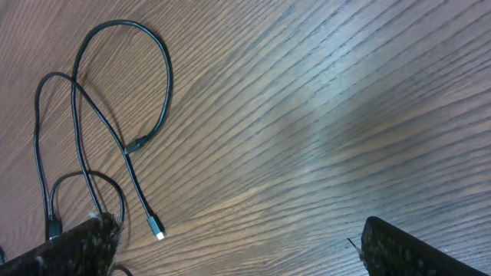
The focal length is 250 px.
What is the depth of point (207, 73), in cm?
24.0
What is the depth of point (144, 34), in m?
0.26
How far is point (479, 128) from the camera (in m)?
0.17
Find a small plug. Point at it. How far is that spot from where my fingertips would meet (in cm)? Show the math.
Where the fingertips would meet: at (242, 228), depth ≈ 9.5 cm
Small plug: at (154, 222), depth ≈ 30.1 cm
Ahead = object depth - fingertip depth = 30.1 - 9.5 = 20.6 cm
Right of the fingertips ≈ -10.8 cm
Down from the fingertips ≈ 6.9 cm
Straight-line distance = √(ahead² + right² + down²) = √(20.6² + (-10.8)² + 6.9²) = 24.3 cm
